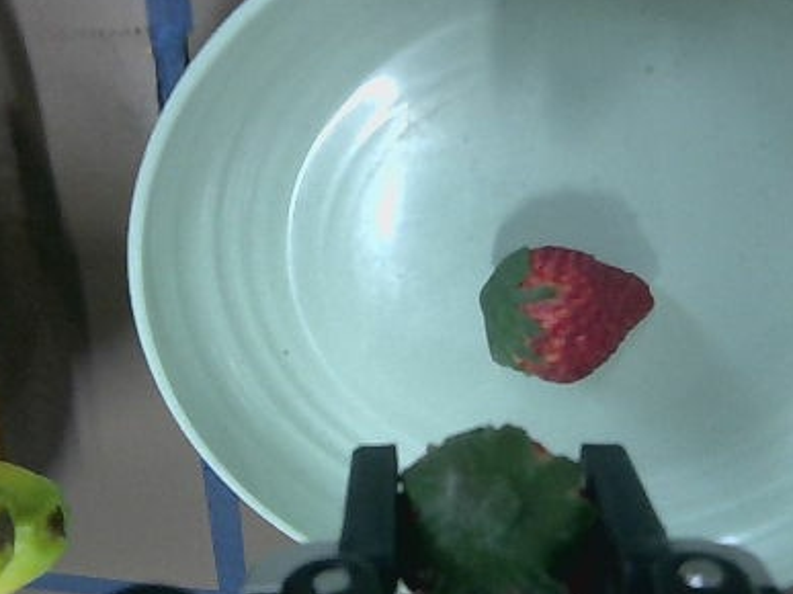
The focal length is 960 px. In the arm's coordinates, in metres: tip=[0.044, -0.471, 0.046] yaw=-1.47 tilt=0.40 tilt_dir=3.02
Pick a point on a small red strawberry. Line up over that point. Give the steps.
Small red strawberry: pixel (560, 308)
Spot straight below the gripper: (493, 495)
Offset right in the picture ≈ 0.012 m
Offset up in the picture ≈ -0.002 m
Picture right, in the arm's axes = (cos(yaw), sin(yaw)) = (cos(-1.47), sin(-1.47)) = (0.101, -0.995)
Picture up, in the arm's axes = (-sin(yaw), cos(yaw)) = (0.995, 0.101)
Move = offset right · picture right + offset up · picture up = 0.012 · (0.101, -0.995) + (-0.002) · (0.995, 0.101) = (-0.001, -0.012) m
Goal = tip + move = (0.044, -0.471) + (-0.001, -0.012) = (0.043, -0.483) m
Length of the move = √((-0.001)² + (-0.012)²) = 0.012 m
Lined up before moving (within 0.02 m)? 0.012 < 0.02, so yes
